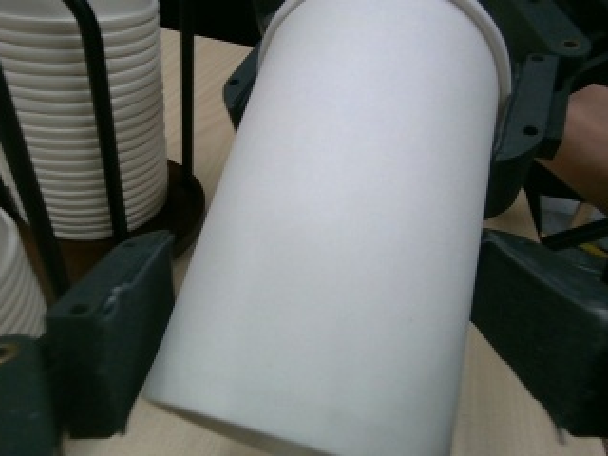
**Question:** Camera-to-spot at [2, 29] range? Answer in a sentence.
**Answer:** The estimated depth of the spot at [2, 29] from the camera is 13.1 cm.

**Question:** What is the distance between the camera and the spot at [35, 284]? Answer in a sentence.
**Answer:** The picture puts the spot at [35, 284] at a depth of 14.1 cm.

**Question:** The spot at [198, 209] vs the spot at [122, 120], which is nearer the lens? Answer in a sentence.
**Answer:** Between the spot at [198, 209] and the spot at [122, 120], the one closer to the camera is the spot at [122, 120].

